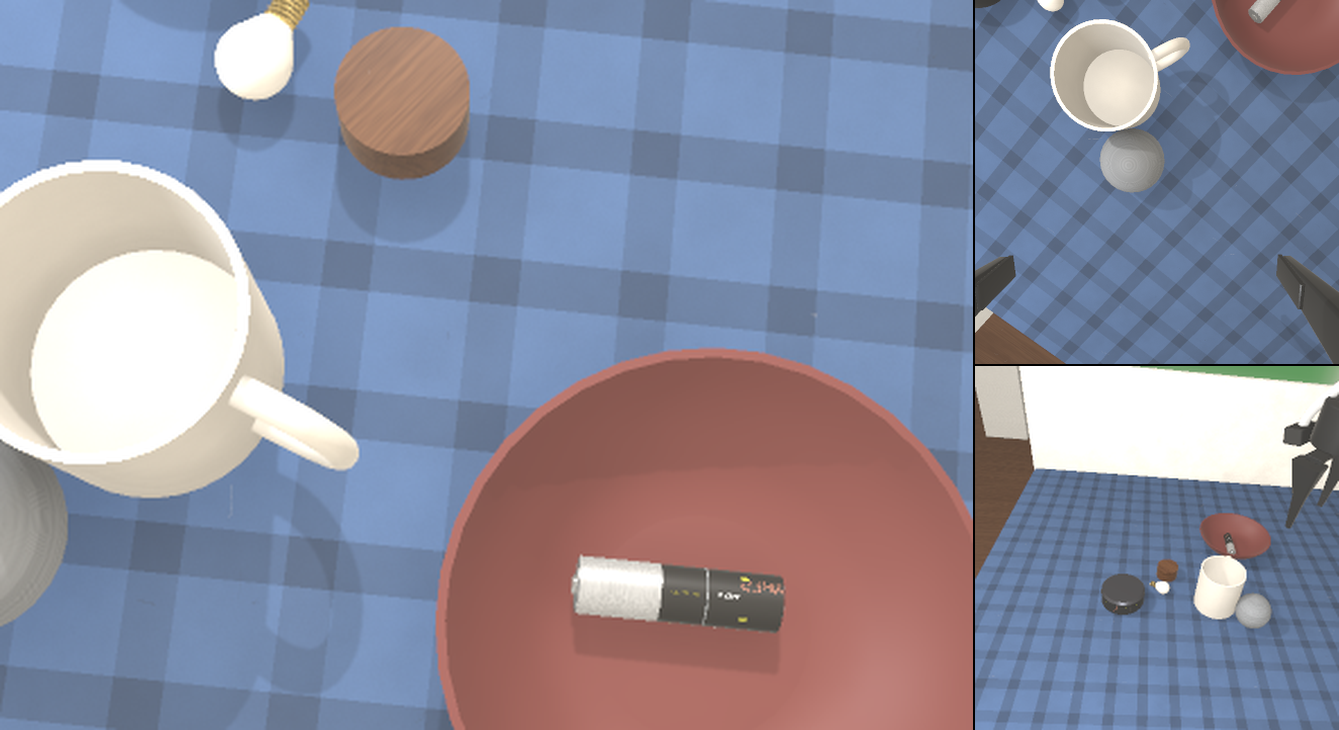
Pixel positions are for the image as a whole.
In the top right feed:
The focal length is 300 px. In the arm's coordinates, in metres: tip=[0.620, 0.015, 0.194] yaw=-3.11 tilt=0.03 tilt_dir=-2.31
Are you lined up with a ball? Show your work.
Ball: at (1132, 160)
Spot straight below the gripper: (1160, 172)
Gap right in the image ≈ -0.026 m
Gap up in the image ≈ 0.015 m
Image right, in the arm's axes = (cos(yaw), sin(yaw)) = (cos(-3.11), sin(-3.11)) = (-1.000, -0.032)
Image up, in the arm's axes = (-sin(yaw), cos(yaw)) = (0.032, -1.000)
Move = gap right × image right + gap up × image up = -0.026 × (-1.000, -0.032) + 0.015 × (0.032, -1.000) = (0.026, -0.014) m
Goal = tip + move = (0.620, 0.015) + (0.026, -0.014) = (0.646, 0.001) m
Length of the move = √(0.026² + (-0.014)²) = 0.030 m
Lined up (within 0.02 m)? 0.030 ≥ 0.02, so no
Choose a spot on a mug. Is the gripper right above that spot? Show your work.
Mug: at (1109, 74)
Spot straight below the gripper: (1160, 172)
Gap right in the image ≈ -0.054 m
Gap up in the image ≈ 0.101 m
Image right, in the arm's axes = (cos(yaw), sin(yaw)) = (cos(-3.11), sin(-3.11)) = (-1.000, -0.032)
Image up, in the arm's axes = (-sin(yaw), cos(yaw)) = (0.032, -1.000)
Move = gap right × image right + gap up × image up = -0.054 × (-1.000, -0.032) + 0.101 × (0.032, -1.000) = (0.057, -0.099) m
Goal = tip + move = (0.620, 0.015) + (0.057, -0.099) = (0.677, -0.084) m
Length of the move = √(0.057² + (-0.099)²) = 0.114 m
Lined up (within 0.02 m)? 0.114 ≥ 0.02, so no
